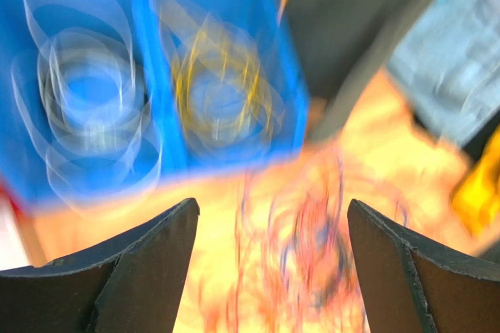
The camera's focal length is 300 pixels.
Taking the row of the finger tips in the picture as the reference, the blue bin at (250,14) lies above it.
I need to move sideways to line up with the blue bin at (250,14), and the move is 3.7cm to the left.
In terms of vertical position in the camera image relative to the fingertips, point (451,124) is further up.
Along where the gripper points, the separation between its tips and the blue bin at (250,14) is 36.2cm.
